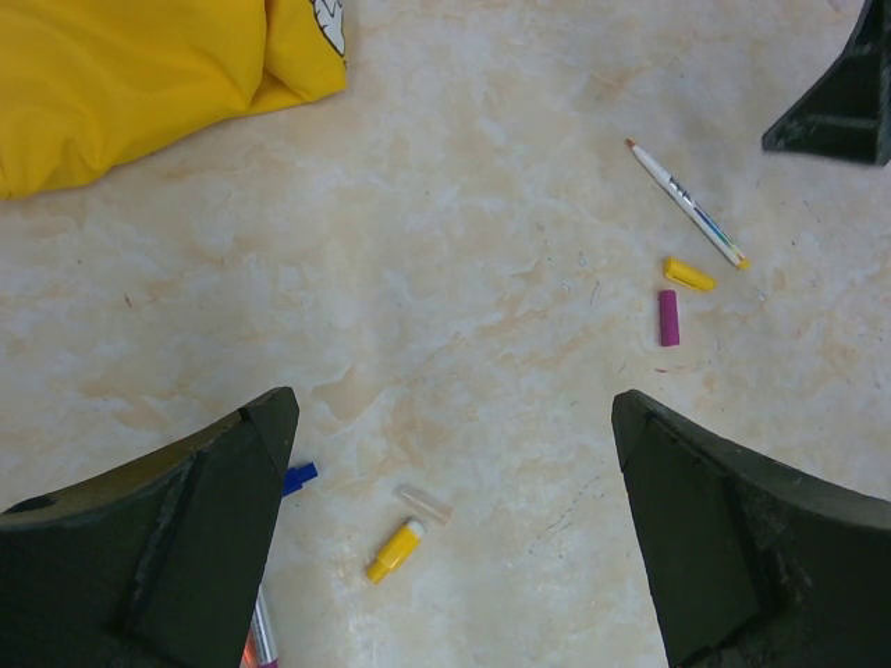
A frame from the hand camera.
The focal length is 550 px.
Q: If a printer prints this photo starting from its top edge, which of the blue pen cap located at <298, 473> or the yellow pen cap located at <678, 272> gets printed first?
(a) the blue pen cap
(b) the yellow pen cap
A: b
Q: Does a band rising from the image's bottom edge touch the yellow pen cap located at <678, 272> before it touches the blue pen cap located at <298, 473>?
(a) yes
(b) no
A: b
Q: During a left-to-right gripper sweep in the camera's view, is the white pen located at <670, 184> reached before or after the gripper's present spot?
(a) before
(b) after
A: b
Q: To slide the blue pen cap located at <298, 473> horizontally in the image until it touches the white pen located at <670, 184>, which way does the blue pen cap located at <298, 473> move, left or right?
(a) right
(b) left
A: a
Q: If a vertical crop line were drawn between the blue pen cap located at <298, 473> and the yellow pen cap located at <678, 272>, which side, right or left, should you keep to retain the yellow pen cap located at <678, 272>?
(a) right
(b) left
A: a
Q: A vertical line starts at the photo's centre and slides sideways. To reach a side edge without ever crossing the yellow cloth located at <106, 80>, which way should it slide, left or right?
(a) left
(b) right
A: b
